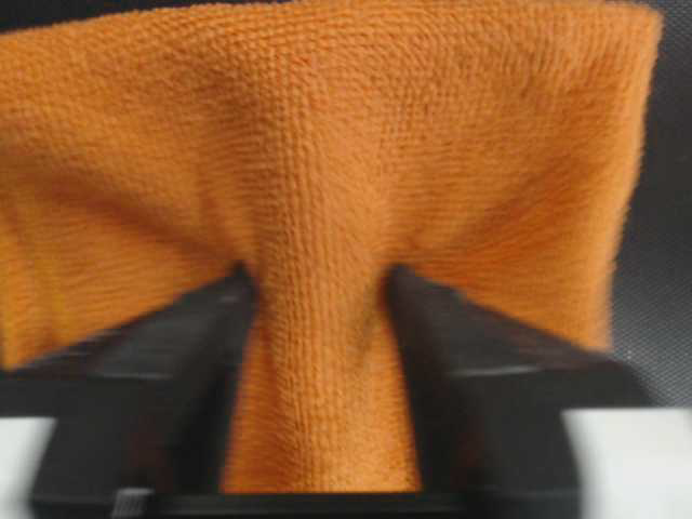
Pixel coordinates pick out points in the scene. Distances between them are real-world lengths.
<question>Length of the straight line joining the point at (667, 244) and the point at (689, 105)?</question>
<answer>about 32 mm</answer>
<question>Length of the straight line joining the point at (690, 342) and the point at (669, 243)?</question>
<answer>about 24 mm</answer>
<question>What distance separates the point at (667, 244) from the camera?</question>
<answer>about 162 mm</answer>
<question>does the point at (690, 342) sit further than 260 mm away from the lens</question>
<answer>nope</answer>
